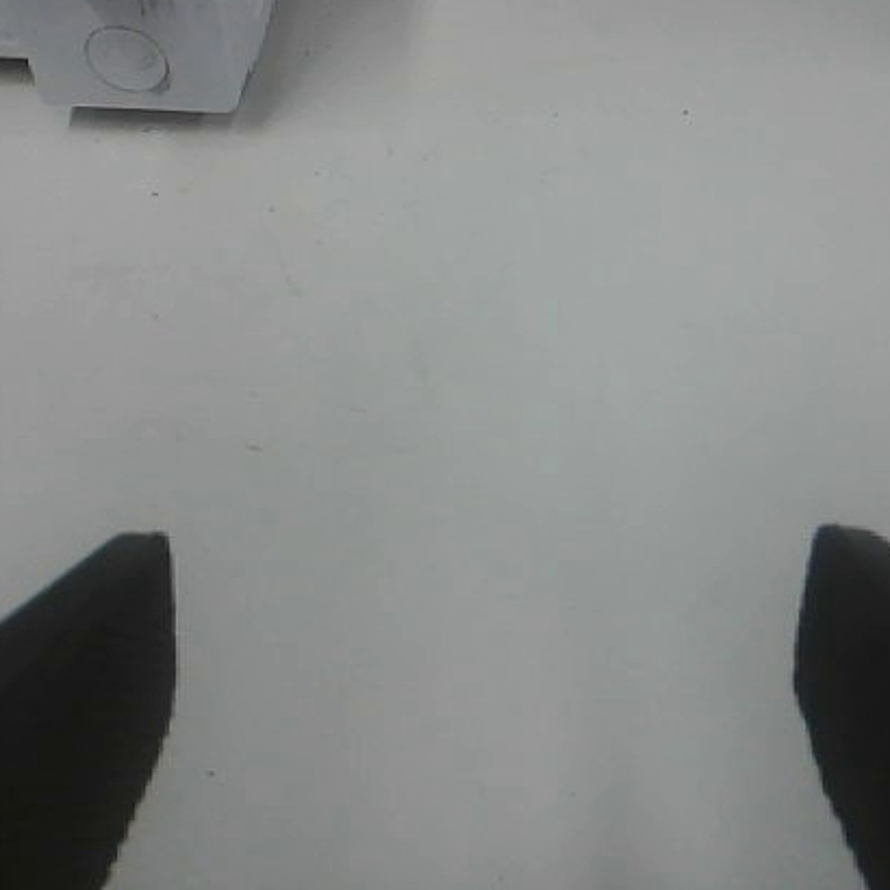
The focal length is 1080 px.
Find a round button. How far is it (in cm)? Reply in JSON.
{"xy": [124, 55], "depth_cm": 49.5}
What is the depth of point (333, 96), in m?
0.557
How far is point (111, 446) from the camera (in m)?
0.419
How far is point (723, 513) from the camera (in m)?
0.407
